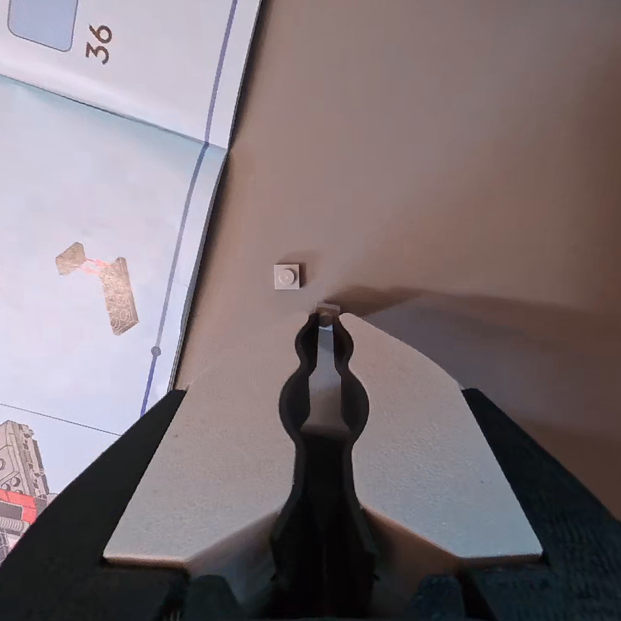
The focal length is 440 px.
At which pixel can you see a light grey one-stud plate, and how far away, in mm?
(289, 277), 143 mm

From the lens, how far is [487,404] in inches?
3.46

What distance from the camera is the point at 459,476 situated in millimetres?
72

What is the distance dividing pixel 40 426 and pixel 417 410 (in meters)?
0.132

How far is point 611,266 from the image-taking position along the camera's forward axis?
146mm

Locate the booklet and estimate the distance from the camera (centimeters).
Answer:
(0, 166), 14.0 centimeters

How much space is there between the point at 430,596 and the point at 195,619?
0.030 m

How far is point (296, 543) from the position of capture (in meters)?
0.140

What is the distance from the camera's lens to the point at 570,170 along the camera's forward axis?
143mm

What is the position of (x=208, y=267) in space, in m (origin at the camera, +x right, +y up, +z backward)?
(-0.033, 0.013, -0.147)

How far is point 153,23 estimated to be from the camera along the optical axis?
13.6 cm

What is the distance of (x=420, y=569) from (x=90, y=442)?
129mm

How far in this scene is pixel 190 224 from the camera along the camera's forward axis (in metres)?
0.142

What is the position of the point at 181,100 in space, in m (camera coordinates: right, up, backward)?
(-0.037, 0.060, -0.139)

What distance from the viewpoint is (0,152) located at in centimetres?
14.0
